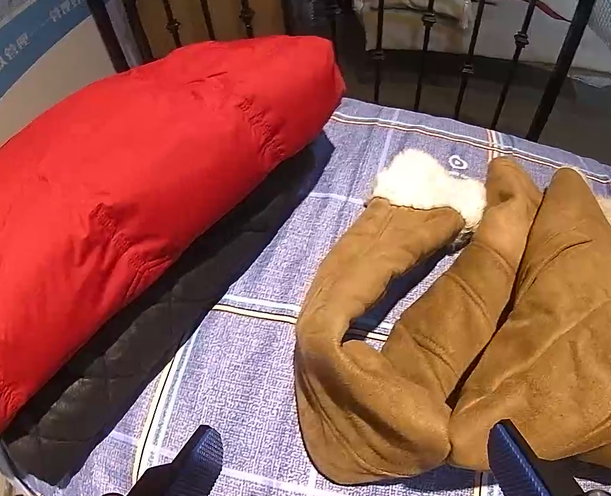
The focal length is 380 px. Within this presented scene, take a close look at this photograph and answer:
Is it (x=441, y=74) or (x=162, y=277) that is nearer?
(x=162, y=277)

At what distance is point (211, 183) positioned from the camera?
0.301 meters

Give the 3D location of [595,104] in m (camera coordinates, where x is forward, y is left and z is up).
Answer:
(1.411, -1.420, 0.837)

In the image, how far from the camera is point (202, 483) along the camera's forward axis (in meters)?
0.090

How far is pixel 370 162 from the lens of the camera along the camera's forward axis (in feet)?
1.623

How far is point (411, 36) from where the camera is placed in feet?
4.157

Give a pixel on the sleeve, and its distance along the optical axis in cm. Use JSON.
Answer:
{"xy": [331, 322], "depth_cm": 26.3}

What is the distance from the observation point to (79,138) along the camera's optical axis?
28.2cm

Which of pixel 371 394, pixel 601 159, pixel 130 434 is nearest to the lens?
pixel 371 394

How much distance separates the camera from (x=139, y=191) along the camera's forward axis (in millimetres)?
265

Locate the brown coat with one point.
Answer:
(571,338)

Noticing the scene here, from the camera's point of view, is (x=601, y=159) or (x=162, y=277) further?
(x=601, y=159)

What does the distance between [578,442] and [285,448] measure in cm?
24.3

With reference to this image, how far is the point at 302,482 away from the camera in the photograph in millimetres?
275

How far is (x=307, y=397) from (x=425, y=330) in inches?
4.60

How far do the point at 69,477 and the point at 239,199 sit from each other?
35.3 cm

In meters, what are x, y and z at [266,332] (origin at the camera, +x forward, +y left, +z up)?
(0.366, 0.039, -0.083)

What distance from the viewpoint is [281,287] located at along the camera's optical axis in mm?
396

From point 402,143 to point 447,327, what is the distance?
1.018 feet
